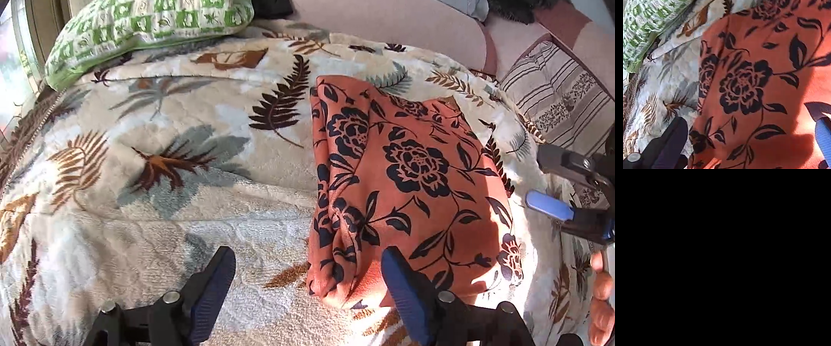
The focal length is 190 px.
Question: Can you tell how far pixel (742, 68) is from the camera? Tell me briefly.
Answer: 23.3 centimeters or so.

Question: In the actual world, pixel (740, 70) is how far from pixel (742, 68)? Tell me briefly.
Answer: Best guess: 0.4 centimeters.

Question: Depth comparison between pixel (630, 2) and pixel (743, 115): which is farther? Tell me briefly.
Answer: My answer is pixel (630, 2).

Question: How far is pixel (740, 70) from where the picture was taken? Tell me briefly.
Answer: It's 23.3 centimeters away.

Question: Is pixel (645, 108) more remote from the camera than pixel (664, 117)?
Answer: Yep

